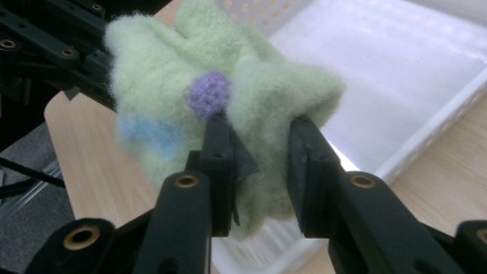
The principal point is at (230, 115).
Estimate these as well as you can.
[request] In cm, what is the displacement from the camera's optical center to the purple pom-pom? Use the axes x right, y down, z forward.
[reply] (-0.7, -0.6, 9.1)
